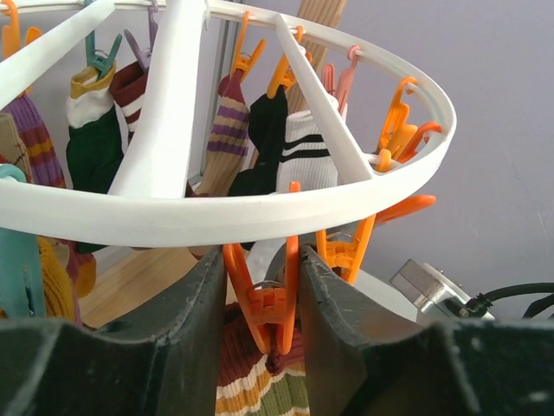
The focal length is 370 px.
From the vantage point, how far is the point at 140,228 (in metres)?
0.108

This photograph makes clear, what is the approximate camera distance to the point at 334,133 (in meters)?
0.175

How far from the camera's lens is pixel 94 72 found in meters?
0.349

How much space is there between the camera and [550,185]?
62.0 centimetres

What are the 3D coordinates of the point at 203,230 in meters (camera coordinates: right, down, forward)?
(-0.022, 0.007, 0.113)

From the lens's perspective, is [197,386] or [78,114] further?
[78,114]

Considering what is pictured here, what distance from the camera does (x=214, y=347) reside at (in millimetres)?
115

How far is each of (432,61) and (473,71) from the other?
0.213 feet

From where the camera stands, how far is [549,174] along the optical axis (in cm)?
61.4

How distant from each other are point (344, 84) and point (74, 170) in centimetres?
27.9

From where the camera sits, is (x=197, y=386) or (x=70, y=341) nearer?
(x=70, y=341)

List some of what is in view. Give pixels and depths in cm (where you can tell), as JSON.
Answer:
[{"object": "white hanger", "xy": [157, 208]}, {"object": "orange clip", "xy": [265, 303], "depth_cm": 14.9}]

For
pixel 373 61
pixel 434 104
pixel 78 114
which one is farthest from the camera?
pixel 78 114

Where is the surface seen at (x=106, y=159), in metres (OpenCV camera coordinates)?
(-0.177, -0.050, 0.380)

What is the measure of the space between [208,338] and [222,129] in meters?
0.333

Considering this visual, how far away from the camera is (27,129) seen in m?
0.309

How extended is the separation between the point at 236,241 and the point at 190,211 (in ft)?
0.060

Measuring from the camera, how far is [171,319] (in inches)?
3.06
